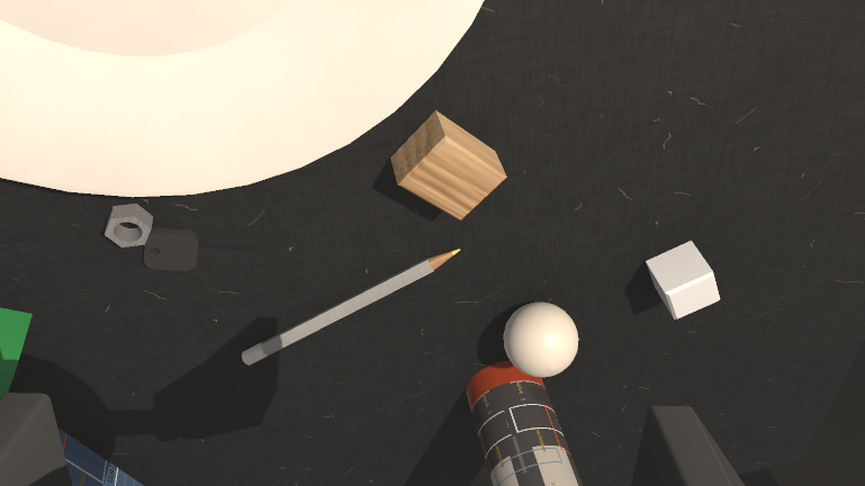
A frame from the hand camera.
Q: Find the depth of the block at <447, 167>. (in centimeters)
A: ~28 centimeters
Q: Looking at the gripper, is the ball at <540, 339> off to its left or its right?
A: right
Q: What's the left-right separation from the fingertips to the cube at <683, 279>, in centimeters?
A: right 15 centimeters
Q: Check whether the spot at <539, 426> sits less than 70 centimeters away from the jaw tips.
A: yes
Q: left or right of the gripper, the pencil at <345, 307>?
A: left
